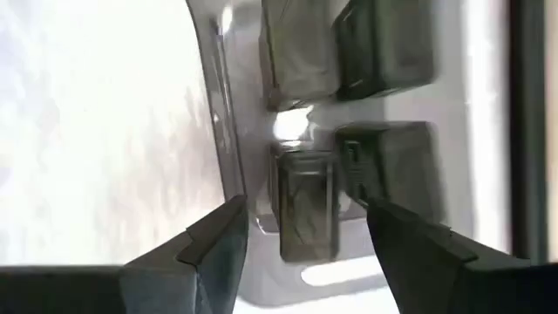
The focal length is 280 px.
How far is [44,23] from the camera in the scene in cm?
19.8

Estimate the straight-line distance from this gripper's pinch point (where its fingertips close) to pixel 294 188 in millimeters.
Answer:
24

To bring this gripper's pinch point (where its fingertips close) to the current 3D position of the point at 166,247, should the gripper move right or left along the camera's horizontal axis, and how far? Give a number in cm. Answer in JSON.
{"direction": "left", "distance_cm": 3.7}

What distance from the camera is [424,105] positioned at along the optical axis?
0.226 m

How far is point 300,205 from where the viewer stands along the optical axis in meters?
0.132

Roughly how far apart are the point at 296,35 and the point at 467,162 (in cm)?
19.4

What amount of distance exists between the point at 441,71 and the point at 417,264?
0.670 feet

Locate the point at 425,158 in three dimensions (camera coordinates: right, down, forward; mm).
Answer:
(67, 0, 134)

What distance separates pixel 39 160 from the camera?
0.206m

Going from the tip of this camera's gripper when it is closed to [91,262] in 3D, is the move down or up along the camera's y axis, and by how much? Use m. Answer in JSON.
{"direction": "down", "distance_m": 0.062}

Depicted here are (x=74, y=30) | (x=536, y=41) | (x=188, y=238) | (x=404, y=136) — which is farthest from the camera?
(x=536, y=41)

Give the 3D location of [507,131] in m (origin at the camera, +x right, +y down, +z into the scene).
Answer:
(0.191, -0.023, 0.237)

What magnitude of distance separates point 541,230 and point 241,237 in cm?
28.1

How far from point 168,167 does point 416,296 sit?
18.9 centimetres

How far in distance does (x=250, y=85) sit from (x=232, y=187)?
77mm

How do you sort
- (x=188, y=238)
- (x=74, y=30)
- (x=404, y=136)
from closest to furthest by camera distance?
(x=188, y=238) → (x=404, y=136) → (x=74, y=30)

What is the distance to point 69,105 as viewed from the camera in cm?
20.4

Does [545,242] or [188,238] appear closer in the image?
[188,238]

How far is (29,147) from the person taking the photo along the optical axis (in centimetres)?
20.4

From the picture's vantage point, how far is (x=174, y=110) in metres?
0.212

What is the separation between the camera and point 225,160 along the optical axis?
0.213 metres

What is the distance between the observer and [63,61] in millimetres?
202

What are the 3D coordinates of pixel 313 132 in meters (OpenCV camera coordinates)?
(0.023, -0.019, 0.213)

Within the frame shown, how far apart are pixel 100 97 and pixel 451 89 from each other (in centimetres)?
27.3

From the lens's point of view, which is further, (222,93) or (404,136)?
(222,93)

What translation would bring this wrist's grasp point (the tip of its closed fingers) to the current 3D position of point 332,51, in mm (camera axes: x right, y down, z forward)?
(12, -68, 22)

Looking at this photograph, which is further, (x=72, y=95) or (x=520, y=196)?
(x=520, y=196)
